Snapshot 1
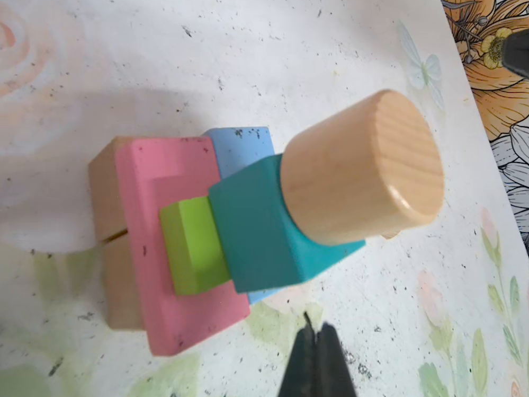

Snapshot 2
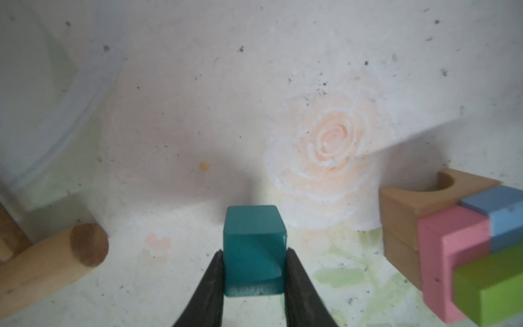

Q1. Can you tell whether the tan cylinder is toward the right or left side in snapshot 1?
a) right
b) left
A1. a

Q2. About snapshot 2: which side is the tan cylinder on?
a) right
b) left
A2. b

